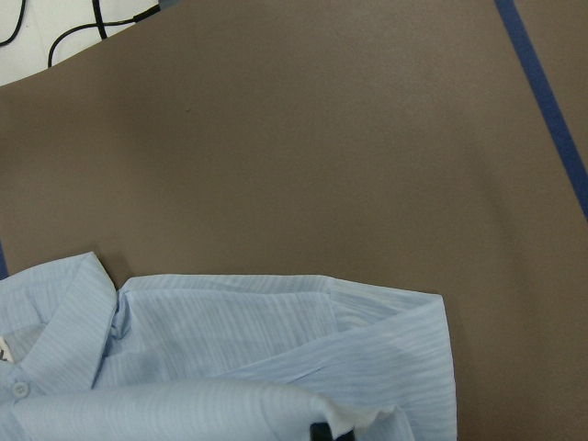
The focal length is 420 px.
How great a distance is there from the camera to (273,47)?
0.953 ft

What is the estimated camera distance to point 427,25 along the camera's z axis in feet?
0.883

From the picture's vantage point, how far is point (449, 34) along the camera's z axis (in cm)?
26.6

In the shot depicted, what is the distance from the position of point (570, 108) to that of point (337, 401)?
0.223 meters

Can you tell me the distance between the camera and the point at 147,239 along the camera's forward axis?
0.988 feet

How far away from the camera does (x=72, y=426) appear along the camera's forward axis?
248 millimetres

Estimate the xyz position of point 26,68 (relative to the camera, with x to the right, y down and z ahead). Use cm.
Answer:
(-29.3, -16.5, 46.1)

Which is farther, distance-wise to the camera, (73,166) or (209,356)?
(73,166)

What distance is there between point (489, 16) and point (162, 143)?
23.0 centimetres

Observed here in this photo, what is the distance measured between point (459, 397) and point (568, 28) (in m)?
0.228

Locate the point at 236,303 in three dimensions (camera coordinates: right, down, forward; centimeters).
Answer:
(-3.9, 5.6, 28.1)

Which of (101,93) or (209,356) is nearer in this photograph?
(209,356)

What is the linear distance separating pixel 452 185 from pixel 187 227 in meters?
0.176

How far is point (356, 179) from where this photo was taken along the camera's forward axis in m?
0.272

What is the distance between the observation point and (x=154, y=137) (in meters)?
0.305

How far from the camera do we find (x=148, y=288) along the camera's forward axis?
29.5cm

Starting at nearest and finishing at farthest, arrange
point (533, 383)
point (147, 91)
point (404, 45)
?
point (533, 383), point (404, 45), point (147, 91)

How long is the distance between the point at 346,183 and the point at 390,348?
105 millimetres

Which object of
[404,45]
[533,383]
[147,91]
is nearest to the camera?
[533,383]

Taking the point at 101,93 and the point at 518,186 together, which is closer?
the point at 518,186

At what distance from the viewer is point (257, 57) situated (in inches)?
11.52

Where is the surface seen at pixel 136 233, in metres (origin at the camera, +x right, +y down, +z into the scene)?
(-0.113, 0.010, 0.303)

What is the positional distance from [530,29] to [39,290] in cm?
37.6
